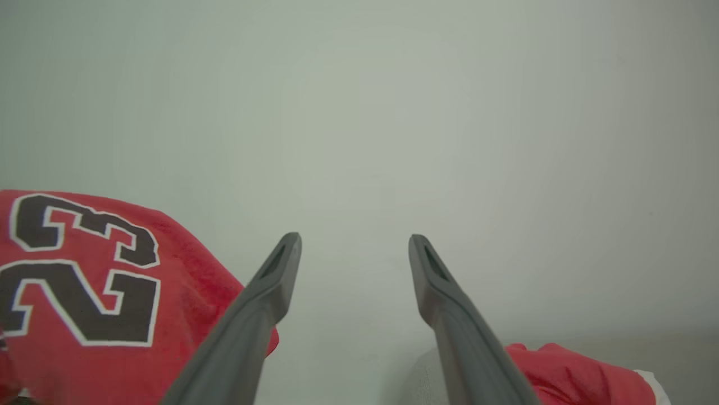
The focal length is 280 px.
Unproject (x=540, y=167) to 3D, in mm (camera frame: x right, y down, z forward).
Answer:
(355, -112, 523)

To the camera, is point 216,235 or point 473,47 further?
point 216,235

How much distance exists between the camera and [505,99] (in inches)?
19.71

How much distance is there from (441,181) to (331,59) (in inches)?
12.11

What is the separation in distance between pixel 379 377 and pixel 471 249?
368 millimetres

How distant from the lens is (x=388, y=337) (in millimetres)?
615

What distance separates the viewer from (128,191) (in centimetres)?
56.0

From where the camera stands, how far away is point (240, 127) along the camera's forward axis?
0.530 m

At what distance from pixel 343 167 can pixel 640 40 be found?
0.602 m

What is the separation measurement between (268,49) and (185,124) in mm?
220

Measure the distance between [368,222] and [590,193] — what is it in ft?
1.465

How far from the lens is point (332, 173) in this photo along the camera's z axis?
1.781 ft

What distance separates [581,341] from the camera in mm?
594

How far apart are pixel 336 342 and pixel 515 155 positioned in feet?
1.788

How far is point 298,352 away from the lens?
2.066 feet

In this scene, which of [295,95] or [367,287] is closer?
[295,95]

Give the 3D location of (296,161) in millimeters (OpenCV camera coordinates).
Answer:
(-122, -126, 540)

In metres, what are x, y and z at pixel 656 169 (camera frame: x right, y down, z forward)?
(0.592, -0.112, 0.507)

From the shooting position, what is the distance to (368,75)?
19.81 inches

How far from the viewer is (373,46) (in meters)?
0.491
